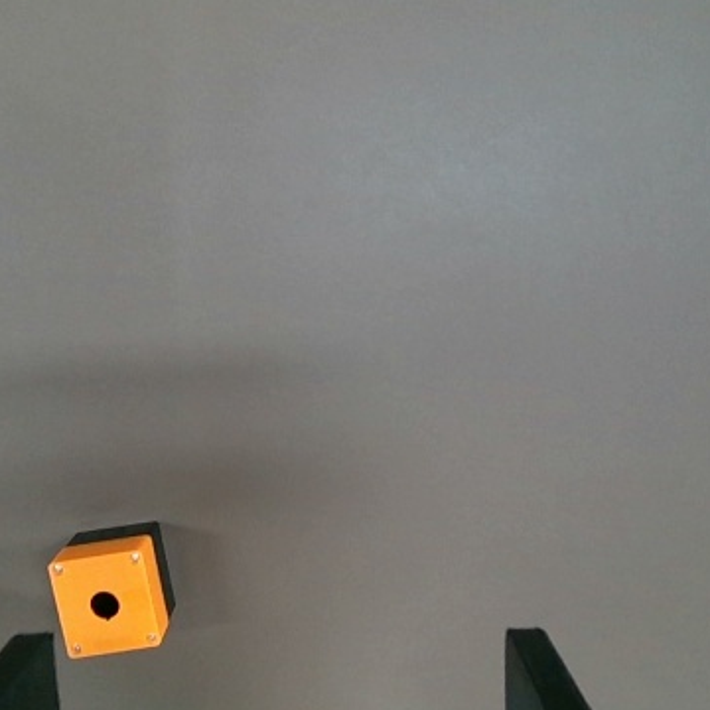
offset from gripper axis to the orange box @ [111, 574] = 151 mm left, 143 mm down.
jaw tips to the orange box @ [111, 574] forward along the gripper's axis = 393 mm.
